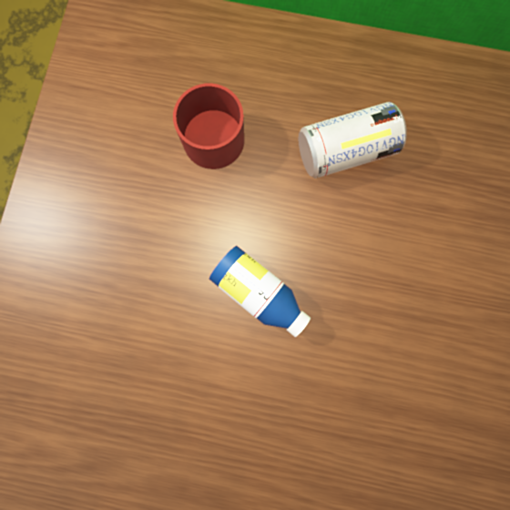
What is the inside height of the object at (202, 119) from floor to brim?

around 6 cm

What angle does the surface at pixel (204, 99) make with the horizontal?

around 90 degrees

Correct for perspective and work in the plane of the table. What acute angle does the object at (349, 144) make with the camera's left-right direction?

around 17 degrees

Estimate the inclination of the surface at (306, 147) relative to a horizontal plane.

around 88 degrees

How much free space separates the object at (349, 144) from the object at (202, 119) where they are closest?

around 7 cm

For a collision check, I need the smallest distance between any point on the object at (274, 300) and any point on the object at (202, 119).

around 11 cm

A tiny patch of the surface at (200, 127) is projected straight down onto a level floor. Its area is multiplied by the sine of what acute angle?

around 90 degrees

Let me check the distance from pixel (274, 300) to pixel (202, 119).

around 27 cm

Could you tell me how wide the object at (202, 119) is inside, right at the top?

around 8 cm

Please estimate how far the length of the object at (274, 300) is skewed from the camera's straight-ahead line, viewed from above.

around 52 degrees

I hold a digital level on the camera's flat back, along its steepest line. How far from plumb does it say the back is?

around 81 degrees

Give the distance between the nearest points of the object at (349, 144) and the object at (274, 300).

around 13 cm

